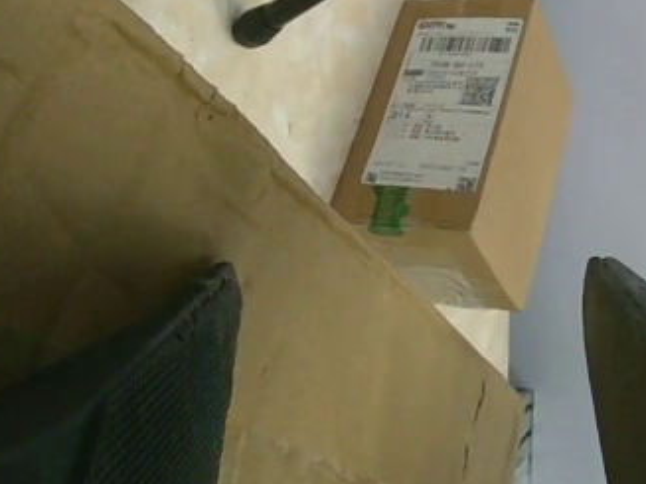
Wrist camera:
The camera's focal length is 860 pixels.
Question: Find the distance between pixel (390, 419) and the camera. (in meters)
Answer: Maybe 0.198 metres.

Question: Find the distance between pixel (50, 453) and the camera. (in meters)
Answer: Estimated at 0.075 metres.

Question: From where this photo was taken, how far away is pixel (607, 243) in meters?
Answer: It's roughly 0.822 metres from the lens.

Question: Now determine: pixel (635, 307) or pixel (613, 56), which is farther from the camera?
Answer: Pixel (613, 56) is more distant.

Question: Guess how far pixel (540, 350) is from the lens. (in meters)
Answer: I'd say 0.886 metres.

